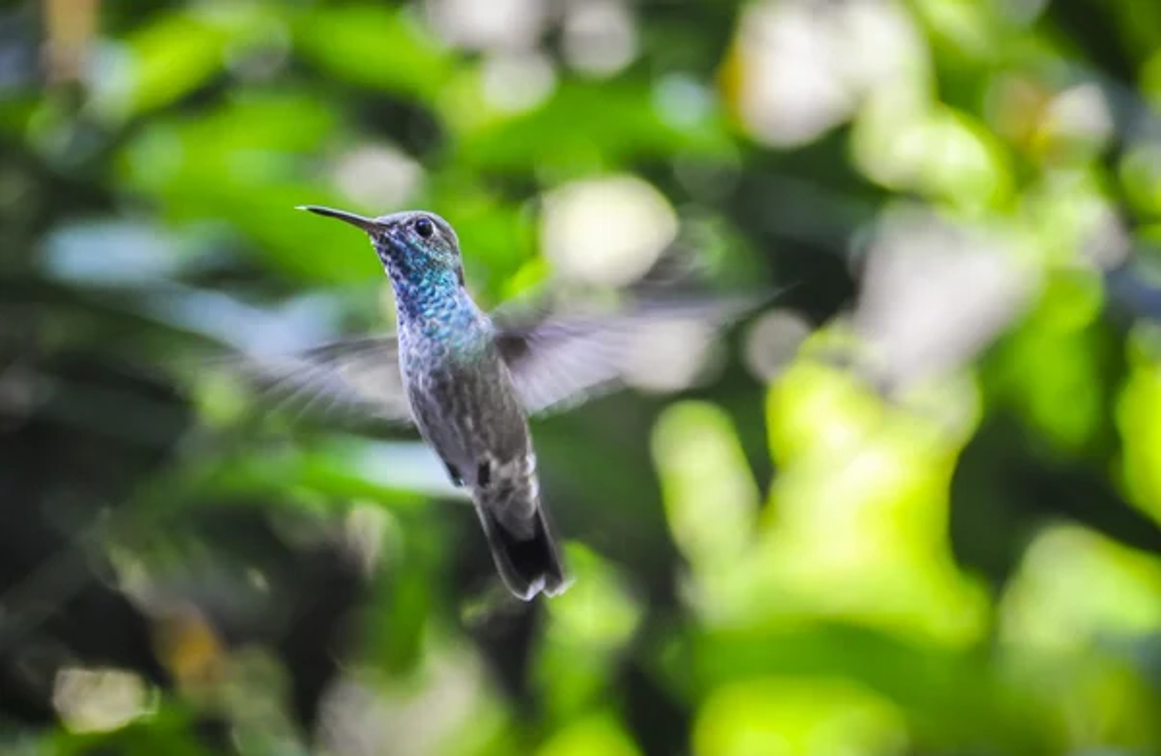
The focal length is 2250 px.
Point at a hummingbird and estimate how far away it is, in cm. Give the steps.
Location: (473, 383)
Opposite edges: (314, 205), (569, 581)
Span in pixels = √((569 − 314)² + (581 − 205)²) = 454 px
True span ≈ 8.9 cm
Distance = focal length × true span / span in pixels = 2250 × 8.9 / 454 = 44.1 cm
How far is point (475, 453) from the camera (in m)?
0.43
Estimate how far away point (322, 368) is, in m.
0.46
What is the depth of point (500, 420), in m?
0.44
